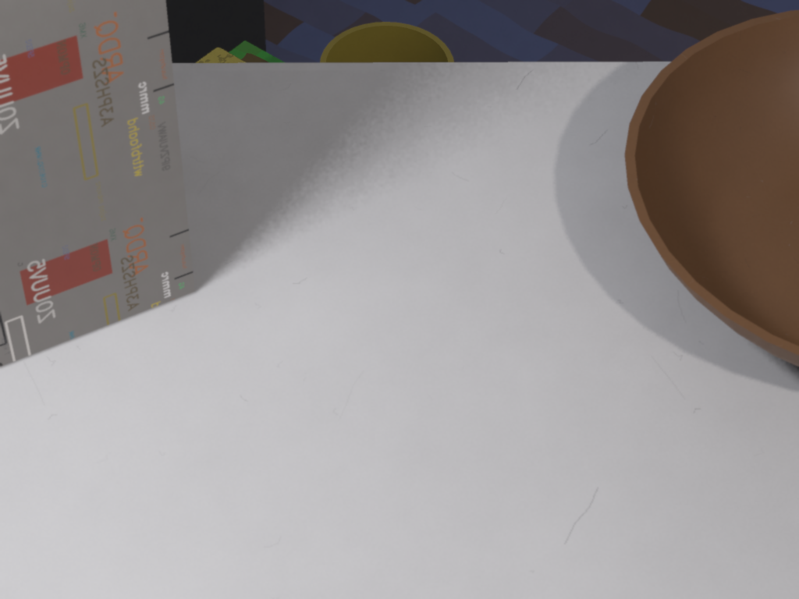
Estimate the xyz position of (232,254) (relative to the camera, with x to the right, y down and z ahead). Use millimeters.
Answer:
(-51, -14, 532)

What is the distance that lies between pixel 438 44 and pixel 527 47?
4.573ft

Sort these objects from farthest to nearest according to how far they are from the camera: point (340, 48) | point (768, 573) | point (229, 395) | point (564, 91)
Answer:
point (340, 48) > point (564, 91) > point (229, 395) > point (768, 573)

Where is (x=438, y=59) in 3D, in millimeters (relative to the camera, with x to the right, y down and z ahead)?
(20, -122, 892)

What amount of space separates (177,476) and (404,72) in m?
0.179

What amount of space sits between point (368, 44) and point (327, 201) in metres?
0.369

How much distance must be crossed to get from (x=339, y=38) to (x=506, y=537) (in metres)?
0.470

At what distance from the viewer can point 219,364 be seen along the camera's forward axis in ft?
1.652

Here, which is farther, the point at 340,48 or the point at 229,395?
the point at 340,48

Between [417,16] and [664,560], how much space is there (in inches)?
74.36

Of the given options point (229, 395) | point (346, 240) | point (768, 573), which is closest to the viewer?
point (768, 573)

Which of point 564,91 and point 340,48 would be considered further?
point 340,48

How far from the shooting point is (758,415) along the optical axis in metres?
0.495

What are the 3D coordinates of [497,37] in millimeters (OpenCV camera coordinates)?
(126, -338, 2273)

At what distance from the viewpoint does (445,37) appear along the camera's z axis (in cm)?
227.1

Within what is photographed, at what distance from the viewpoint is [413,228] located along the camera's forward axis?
1.776ft

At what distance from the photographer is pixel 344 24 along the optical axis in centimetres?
228.5

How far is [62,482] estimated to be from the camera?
0.475 metres

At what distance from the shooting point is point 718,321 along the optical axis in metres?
0.518

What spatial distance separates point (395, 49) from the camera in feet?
2.975

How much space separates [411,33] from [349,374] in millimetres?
426

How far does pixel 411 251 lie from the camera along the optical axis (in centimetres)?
53.5

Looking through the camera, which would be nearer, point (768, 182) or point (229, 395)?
point (229, 395)
